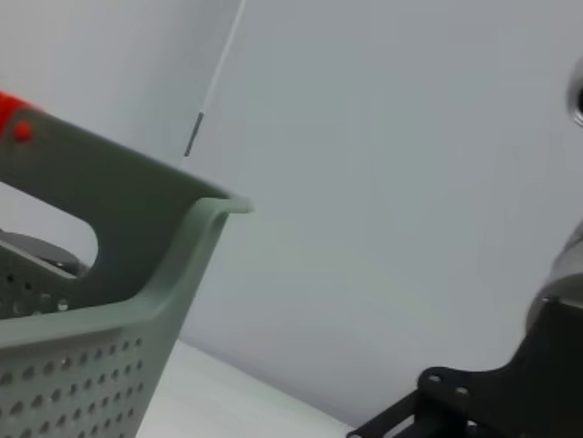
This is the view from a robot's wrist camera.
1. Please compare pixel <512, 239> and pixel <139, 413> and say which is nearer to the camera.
Pixel <139, 413>.
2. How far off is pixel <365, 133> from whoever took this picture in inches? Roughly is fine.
Roughly 34 inches.
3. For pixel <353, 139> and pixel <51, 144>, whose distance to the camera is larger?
Pixel <353, 139>.
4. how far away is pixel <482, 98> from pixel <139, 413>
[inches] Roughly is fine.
Roughly 22 inches.
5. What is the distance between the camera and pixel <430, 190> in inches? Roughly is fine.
Roughly 34 inches.
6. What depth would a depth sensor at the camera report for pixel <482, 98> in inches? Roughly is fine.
Roughly 33 inches.
